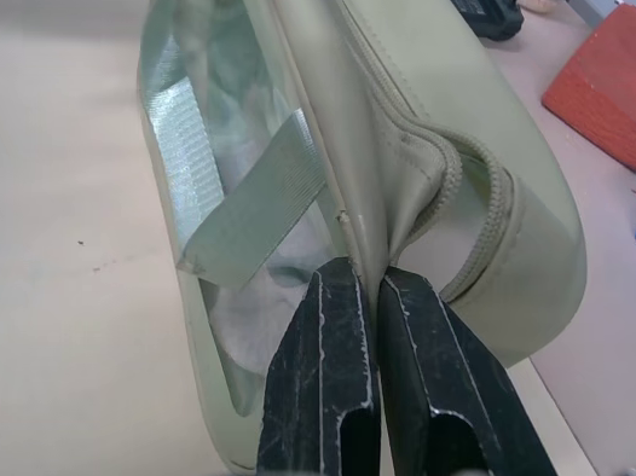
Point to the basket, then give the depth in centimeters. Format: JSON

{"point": null, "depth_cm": null}

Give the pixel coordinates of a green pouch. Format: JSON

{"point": [429, 164]}

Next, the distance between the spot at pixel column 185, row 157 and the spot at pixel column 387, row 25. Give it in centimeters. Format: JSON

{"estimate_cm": 10.7}

